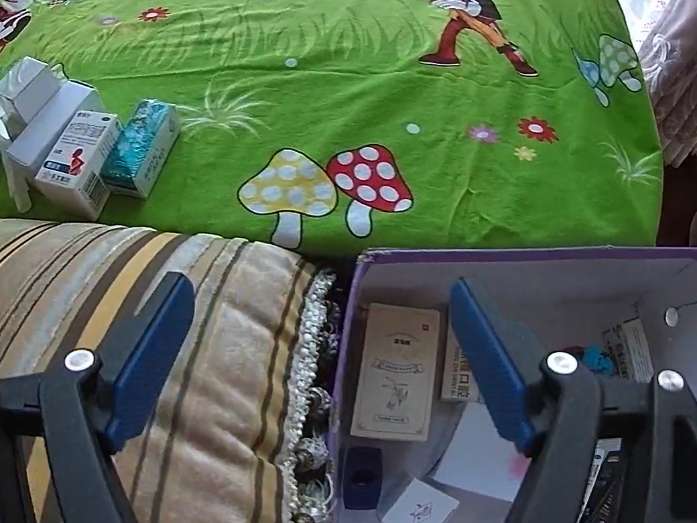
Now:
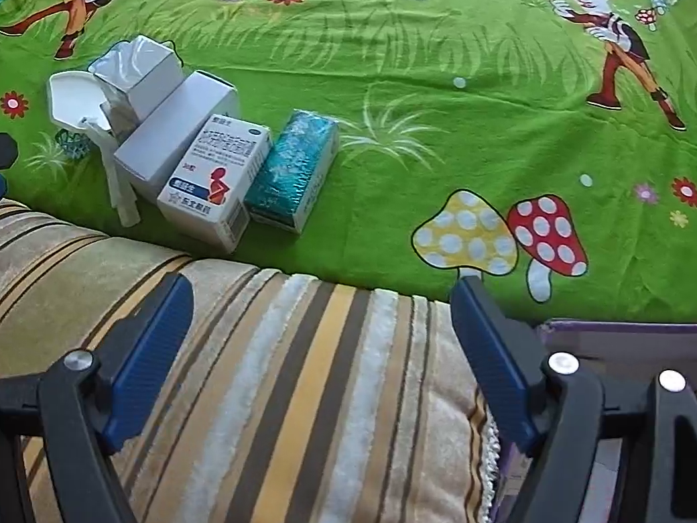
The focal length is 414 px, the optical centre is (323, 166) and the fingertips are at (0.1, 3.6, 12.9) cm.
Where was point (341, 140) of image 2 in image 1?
[183, 122]
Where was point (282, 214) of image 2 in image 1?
[127, 180]
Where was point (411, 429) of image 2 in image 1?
[197, 328]
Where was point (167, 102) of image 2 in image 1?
[46, 107]
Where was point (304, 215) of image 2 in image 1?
[147, 182]
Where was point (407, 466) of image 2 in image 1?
[188, 357]
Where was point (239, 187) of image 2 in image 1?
[92, 161]
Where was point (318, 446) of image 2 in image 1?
[109, 351]
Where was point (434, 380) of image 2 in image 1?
[230, 294]
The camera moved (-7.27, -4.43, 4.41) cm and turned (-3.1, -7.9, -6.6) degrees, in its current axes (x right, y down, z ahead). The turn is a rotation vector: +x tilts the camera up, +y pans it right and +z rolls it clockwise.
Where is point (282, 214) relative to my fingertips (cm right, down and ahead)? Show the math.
In image 1: (127, 180)
Lens distortion: too large to triangulate
Estimated depth ≈ 22.4 cm
Right of the camera = (x - centre x) · depth / focal length = (282 - 323) · 22.4 / 414 = -2.2 cm
Down from the camera = (y - centre y) · depth / focal length = (214 - 166) · 22.4 / 414 = 2.6 cm
From the fingertips = (right, down, depth) - fingertips = (-2.2, 2.6, 22.4) - (0.1, 3.6, 12.9) = (-2.3, -1.0, 9.5) cm
Between the fingers? no
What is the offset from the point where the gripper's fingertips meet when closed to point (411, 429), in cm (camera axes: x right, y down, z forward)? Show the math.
In image 1: (197, 328)
Lens distortion: too large to triangulate
Estimated depth ≈ 13.3 cm
Right of the camera ≈ 3.4 cm
Down from the camera ≈ 10.1 cm
From the fingertips = (right, down, depth) - fingertips = (3.4, 10.1, 13.3) - (0.1, 3.6, 12.9) = (3.3, 6.5, 0.4) cm
Between the fingers? no
